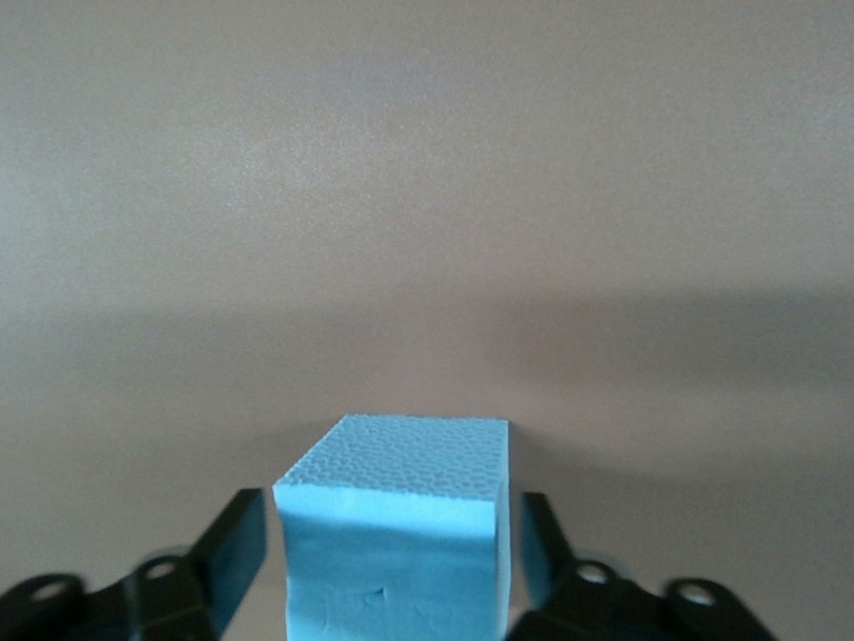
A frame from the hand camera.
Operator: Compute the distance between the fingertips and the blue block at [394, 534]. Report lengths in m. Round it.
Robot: 0.03 m
